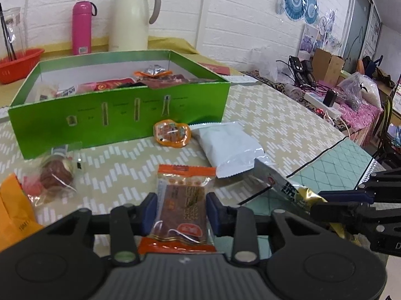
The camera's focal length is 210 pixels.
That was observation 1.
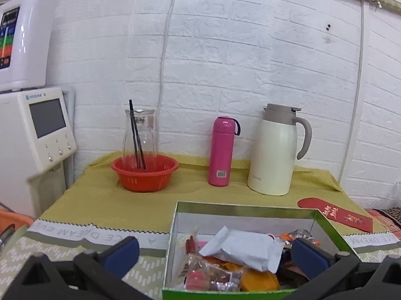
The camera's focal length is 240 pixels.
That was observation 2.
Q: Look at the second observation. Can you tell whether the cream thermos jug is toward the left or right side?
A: right
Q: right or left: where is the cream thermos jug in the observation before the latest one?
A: left
